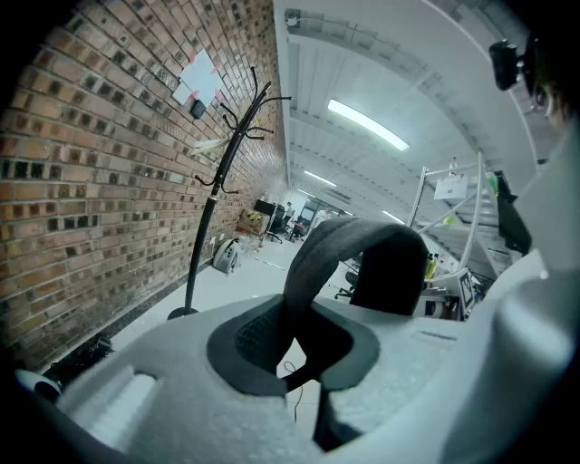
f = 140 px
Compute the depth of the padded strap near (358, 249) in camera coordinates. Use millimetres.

82 mm

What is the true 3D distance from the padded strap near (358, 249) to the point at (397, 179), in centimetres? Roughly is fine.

393 cm

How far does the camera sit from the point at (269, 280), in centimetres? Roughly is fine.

204 cm

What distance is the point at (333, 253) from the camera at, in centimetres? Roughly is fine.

8 cm

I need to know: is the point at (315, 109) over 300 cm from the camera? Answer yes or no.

no

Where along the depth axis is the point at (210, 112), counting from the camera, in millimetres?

644 mm

